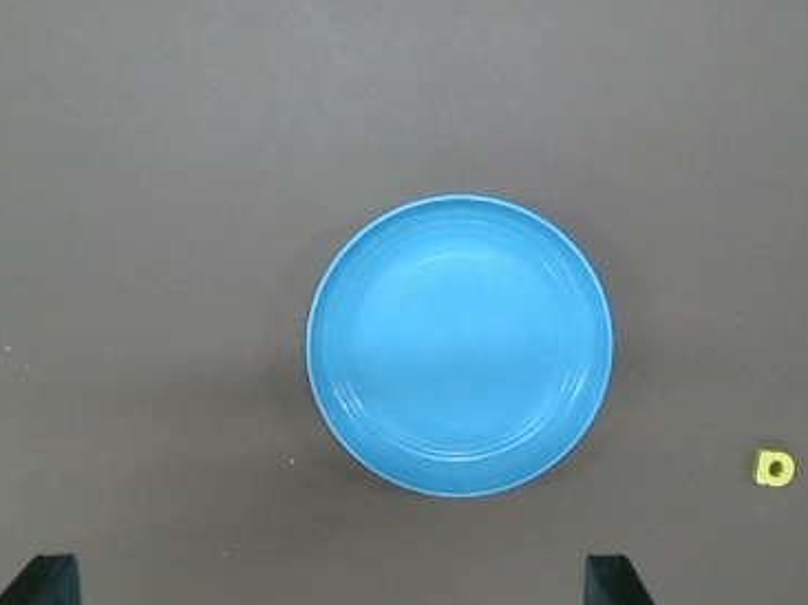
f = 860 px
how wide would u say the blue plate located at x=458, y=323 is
19.6 cm
